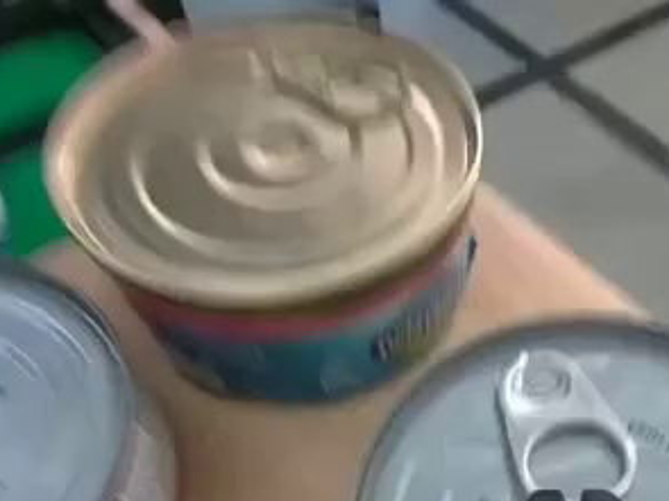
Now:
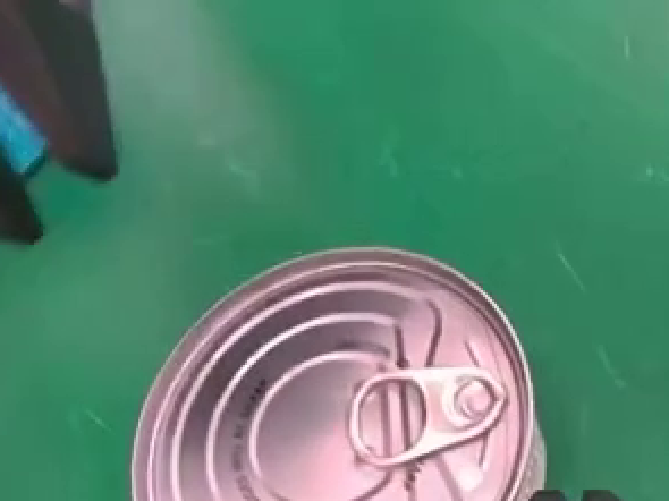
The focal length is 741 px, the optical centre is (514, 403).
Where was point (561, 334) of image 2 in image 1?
out of view
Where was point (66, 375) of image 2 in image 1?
out of view
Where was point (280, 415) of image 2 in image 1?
out of view
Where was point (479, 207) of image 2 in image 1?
out of view
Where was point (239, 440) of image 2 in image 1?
out of view
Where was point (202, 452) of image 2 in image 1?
out of view
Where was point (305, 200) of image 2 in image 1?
out of view
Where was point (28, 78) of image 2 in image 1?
out of view
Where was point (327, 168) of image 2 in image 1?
out of view
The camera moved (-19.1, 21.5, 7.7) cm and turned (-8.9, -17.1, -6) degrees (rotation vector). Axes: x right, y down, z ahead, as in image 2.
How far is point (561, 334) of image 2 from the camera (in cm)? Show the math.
Match in image 1: out of view, so can't triangulate
Estimated depth ≈ 18.8 cm
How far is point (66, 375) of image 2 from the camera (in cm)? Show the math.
Match in image 1: out of view, so can't triangulate
Estimated depth ≈ 20.6 cm
